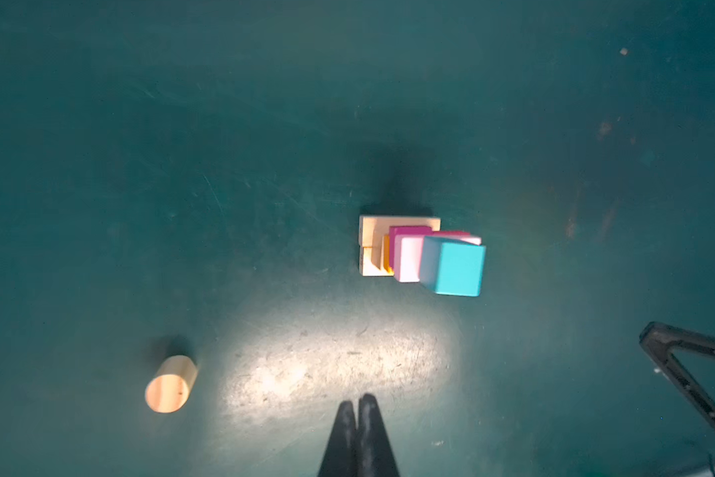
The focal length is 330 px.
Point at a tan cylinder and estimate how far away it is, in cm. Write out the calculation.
Location: (171, 384)
Edge pixels: (155, 373), (189, 394)
Span in pixels = sqrt((189 - 155)**2 + (394 - 373)**2) = 40 px
Real span ~ 2.9 cm
Depth = focal length * real span / span in pixels = 330 * 2.9 / 40 = 23.9 cm
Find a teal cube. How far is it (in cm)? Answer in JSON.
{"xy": [454, 265], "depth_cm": 20.0}
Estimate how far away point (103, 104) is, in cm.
24.6
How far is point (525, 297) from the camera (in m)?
0.360
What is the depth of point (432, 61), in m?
0.304
